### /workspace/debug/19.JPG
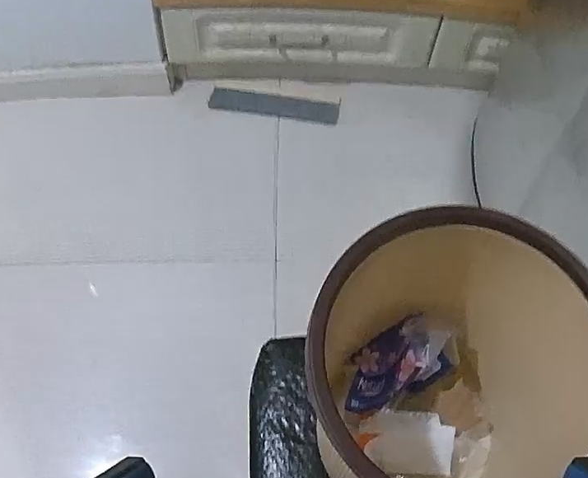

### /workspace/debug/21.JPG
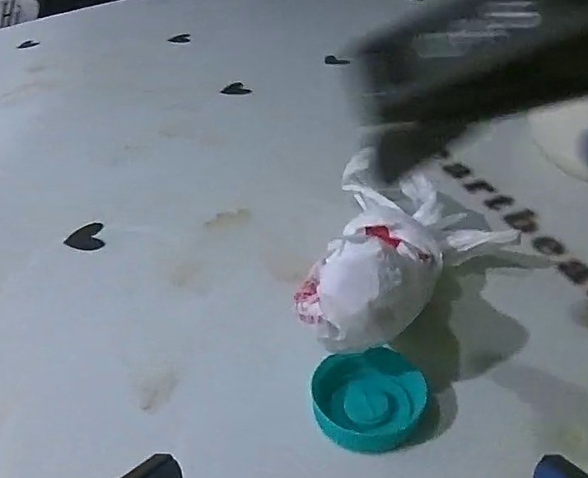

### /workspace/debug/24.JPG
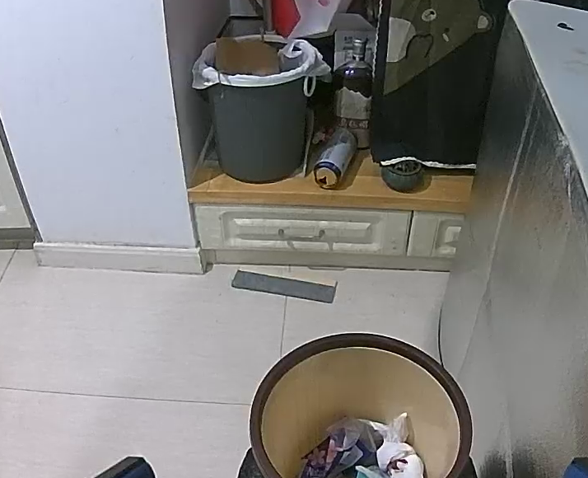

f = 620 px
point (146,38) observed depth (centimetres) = 112
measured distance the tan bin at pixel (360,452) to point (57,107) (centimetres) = 95
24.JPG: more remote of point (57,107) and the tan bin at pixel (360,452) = point (57,107)
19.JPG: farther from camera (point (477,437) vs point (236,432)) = point (236,432)
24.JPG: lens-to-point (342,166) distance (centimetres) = 136
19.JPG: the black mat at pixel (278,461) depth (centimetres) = 65
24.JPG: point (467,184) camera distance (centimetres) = 136
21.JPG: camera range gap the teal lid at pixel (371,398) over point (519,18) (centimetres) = 15
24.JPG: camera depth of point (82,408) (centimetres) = 125
